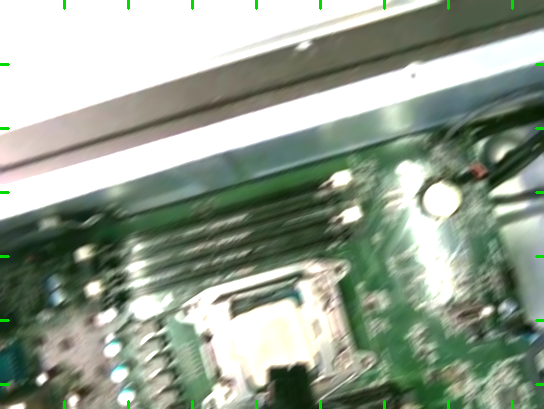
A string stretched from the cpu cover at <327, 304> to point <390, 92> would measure 16 cm.
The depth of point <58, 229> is 22 cm.
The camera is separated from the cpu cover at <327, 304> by 23 cm.
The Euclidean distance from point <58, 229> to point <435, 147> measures 22 cm.
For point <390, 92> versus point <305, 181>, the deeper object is point <305, 181>.
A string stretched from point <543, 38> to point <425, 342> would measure 19 cm.
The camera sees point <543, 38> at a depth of 9 cm.
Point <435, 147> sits 24 cm from the camera.
